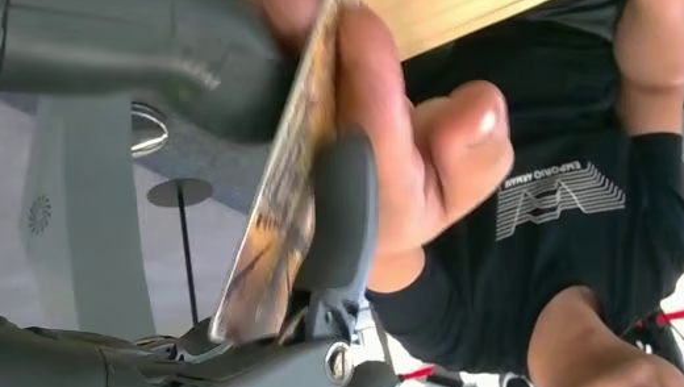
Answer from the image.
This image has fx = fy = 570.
**Give me the depth of the point at x=546, y=294. Tell me briefly.**
Roughly 79.0 centimetres from the viewpoint.

**How far would I have to move to get from the point at x=574, y=3 to the point at x=532, y=349 in a straight line? Tell me briefly.**
Best guess: 44.1 centimetres.

**Compute the depth of the point at x=567, y=42 in camera coordinates. Tell me briefly.**
It's 78.6 centimetres away.

**How distant is the point at x=568, y=320 from the point at x=567, y=42? Tell me briefly.**
Straight line: 35.8 centimetres.

**what depth is the point at x=568, y=320 at
Tell me briefly.**
Somewhere near 75.4 centimetres.

**Please determine how far apart the point at x=546, y=294 and the point at x=566, y=271 are. Tell me briefly.**
Somewhere around 4.2 centimetres.

**At what distance from the camera does the point at x=532, y=349 appear? Tell me briefly.**
Close to 77.3 centimetres.

**the depth at the point at x=449, y=291? Tell me briefly.**
Depth: 78.0 centimetres.

